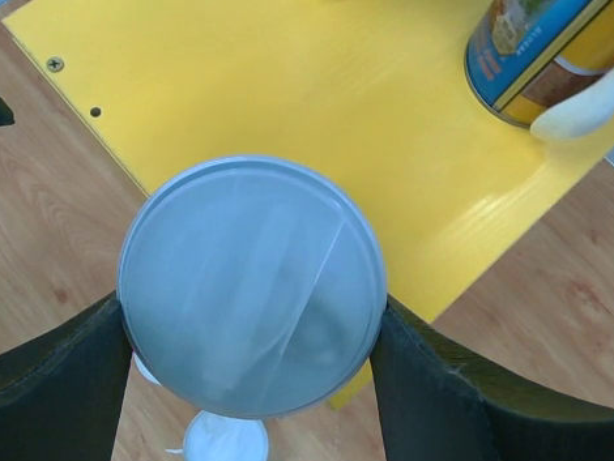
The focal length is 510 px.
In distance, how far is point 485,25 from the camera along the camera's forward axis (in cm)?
23.0

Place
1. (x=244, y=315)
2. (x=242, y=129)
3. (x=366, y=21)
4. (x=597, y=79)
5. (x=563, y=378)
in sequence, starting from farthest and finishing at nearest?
(x=563, y=378)
(x=366, y=21)
(x=242, y=129)
(x=597, y=79)
(x=244, y=315)

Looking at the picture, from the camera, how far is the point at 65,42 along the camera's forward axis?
23.5 cm

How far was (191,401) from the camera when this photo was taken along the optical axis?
0.129m

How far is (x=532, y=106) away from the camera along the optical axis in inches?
9.00

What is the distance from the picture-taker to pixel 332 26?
252 mm

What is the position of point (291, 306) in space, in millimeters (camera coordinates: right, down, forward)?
(-4, 18, 122)

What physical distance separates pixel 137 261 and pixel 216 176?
0.096 feet

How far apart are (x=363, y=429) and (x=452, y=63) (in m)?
0.407

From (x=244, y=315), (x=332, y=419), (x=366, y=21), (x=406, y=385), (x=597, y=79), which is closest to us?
(x=406, y=385)

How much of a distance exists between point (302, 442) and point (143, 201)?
0.316 metres

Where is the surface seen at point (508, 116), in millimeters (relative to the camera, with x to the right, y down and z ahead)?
(94, -53, 243)

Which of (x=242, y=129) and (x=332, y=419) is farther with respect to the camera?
(x=332, y=419)

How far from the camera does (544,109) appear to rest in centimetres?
22.7

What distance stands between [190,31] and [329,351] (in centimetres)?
18.4

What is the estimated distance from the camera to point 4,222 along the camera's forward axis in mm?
550

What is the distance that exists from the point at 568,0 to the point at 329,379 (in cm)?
15.5

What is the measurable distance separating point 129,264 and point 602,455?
4.19 inches

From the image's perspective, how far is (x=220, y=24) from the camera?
246mm

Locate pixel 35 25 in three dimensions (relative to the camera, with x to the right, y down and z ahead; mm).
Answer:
(-130, -99, 235)

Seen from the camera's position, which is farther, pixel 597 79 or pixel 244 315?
pixel 597 79

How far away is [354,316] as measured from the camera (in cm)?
12.3

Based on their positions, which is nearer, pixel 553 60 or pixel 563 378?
pixel 553 60
